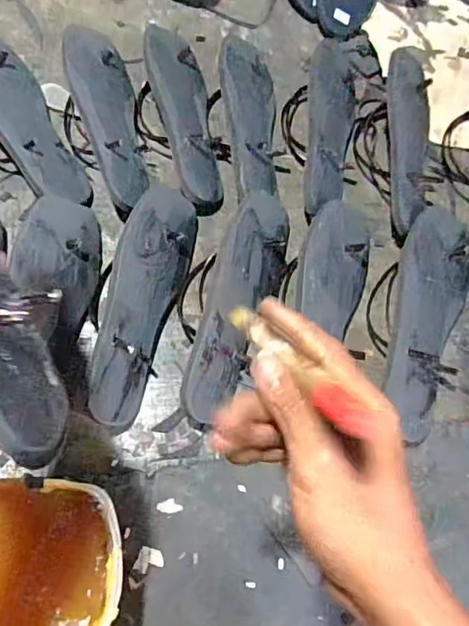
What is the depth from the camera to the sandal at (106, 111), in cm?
65.5
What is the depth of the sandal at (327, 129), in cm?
66.7
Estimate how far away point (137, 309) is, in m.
0.551
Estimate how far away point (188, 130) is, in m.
0.642
